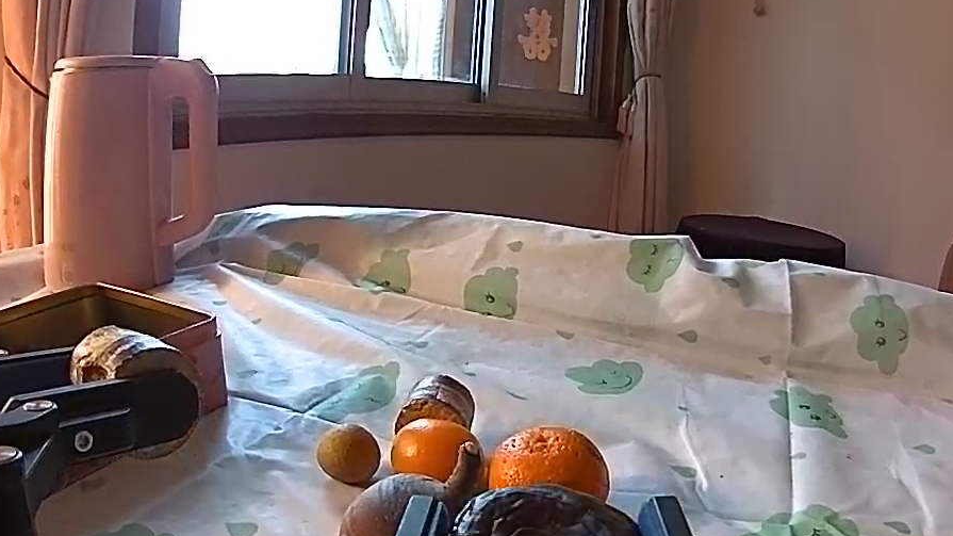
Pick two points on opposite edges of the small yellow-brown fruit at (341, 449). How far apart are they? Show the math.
Real size ≈ 2.8 cm
Edges: (319, 440), (378, 466)
Size in pixels = √((378 − 319)² + (466 − 440)²) = 64 px
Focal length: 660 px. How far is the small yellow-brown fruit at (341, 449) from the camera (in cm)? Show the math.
Depth = focal length × real size ÷ size in pixels = 660 × 2.8 ÷ 64 = 28.9 cm
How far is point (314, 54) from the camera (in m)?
1.472
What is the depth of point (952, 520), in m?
0.253
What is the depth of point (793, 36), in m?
2.221
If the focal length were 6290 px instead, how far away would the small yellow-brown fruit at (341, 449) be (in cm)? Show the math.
Depth = focal length × real size ÷ size in pixels = 6290 × 2.8 ÷ 64 = 275.2 cm
